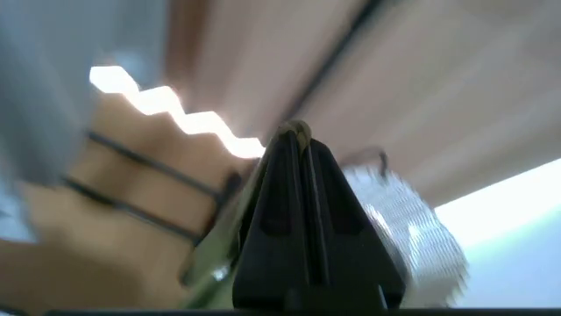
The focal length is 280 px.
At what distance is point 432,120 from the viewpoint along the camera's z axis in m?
0.843

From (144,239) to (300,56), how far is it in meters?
0.625

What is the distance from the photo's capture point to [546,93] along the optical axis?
706 mm

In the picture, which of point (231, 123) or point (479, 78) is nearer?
point (479, 78)

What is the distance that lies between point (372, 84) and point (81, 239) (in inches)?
33.20

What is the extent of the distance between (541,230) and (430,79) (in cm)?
47.9

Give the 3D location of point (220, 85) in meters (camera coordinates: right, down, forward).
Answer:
(-0.177, -0.221, 0.868)

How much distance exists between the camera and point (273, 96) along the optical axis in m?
0.862

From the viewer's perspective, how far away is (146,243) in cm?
74.2

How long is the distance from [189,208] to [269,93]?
412 millimetres

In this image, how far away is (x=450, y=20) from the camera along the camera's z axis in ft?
1.975

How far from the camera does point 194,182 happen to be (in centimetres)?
86.1

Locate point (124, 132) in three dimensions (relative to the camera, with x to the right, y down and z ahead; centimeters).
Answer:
(-45.1, -7.7, 83.3)

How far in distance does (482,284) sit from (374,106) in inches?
23.11

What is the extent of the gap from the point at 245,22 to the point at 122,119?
467mm

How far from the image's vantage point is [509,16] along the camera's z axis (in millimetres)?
578

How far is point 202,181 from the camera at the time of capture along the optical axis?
87.5 centimetres

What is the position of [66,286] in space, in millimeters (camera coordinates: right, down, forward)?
(-485, 293, 643)

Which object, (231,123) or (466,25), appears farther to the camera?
(231,123)

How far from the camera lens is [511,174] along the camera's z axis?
2.606 feet

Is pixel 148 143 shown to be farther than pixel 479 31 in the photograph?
Yes
